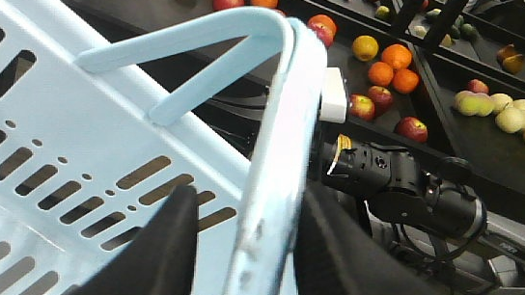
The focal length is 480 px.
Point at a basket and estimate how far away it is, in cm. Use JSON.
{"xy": [71, 146], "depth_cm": 25.5}
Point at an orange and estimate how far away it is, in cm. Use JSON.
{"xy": [398, 56], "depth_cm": 151.1}
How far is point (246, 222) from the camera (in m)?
0.104
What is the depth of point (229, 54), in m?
0.187
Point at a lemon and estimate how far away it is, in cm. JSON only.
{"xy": [366, 48], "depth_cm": 149.7}
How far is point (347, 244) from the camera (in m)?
0.088
